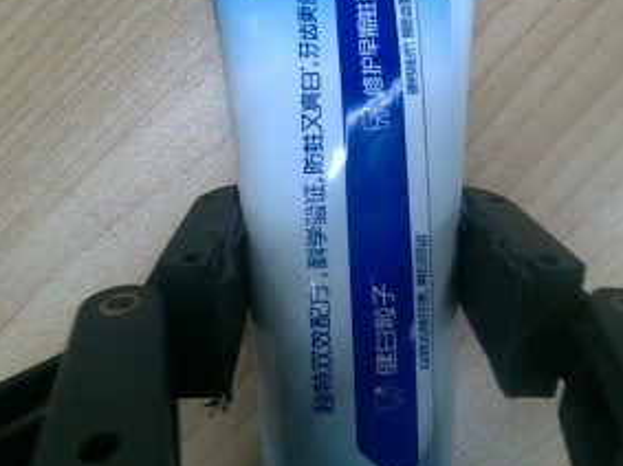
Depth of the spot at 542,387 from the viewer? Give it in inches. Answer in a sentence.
The camera's distance to the spot at 542,387 comes out to 2.9 in.
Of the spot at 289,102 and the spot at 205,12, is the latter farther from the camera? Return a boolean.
true
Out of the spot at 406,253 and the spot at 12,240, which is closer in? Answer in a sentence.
Of the spot at 406,253 and the spot at 12,240, the lower depth value goes to the spot at 406,253.
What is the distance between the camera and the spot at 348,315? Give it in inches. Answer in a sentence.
As far as I can tell, the spot at 348,315 is 3.0 in from the camera.
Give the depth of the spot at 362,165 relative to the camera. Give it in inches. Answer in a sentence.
The z-distance from the camera to the spot at 362,165 is 2.9 in.
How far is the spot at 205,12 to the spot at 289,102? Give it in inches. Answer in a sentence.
The distance separating the spot at 205,12 and the spot at 289,102 is roughly 1.8 in.
